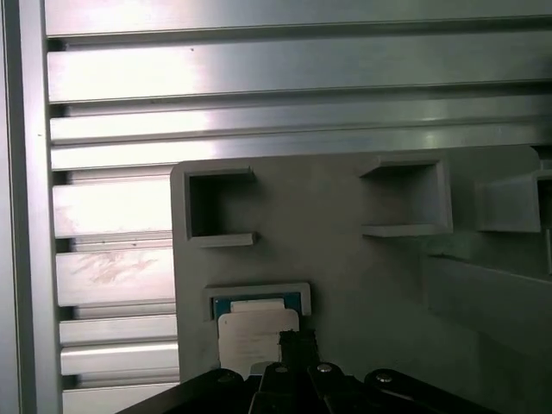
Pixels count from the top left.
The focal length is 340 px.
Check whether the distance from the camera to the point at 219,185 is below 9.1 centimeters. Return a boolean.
false
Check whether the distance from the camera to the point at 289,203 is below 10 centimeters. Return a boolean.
false
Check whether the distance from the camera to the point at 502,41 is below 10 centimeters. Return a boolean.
false
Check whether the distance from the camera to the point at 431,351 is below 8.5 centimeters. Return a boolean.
false
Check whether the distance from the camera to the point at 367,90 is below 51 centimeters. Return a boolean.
true
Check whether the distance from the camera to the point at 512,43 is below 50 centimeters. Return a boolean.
true
